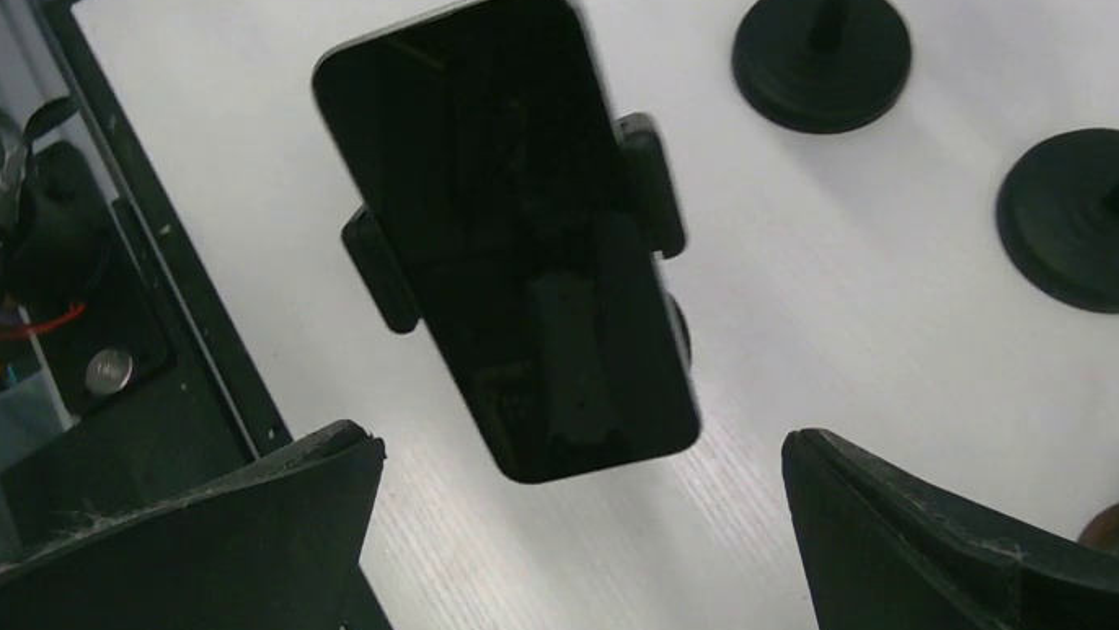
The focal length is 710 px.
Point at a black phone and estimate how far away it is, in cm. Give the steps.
Pixel: (498, 232)
Edges: (434, 14), (599, 470)
Size in pixels = √((599 − 434)² + (470 − 14)²) = 485 px
True size ≈ 14.3 cm
Depth = focal length × true size / size in pixels = 710 × 14.3 / 485 = 20.9 cm
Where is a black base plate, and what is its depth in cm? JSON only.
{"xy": [1108, 263], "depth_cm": 38.0}
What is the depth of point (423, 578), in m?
0.383
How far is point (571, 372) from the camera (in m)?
0.216
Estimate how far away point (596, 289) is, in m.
0.201
